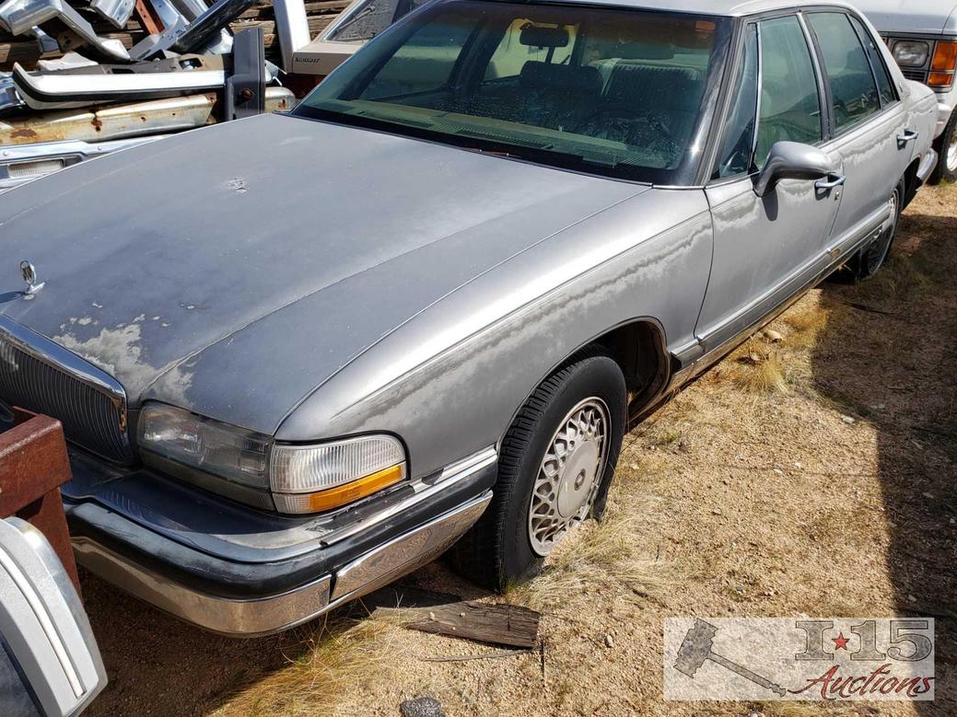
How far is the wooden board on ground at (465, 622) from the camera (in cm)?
246.3
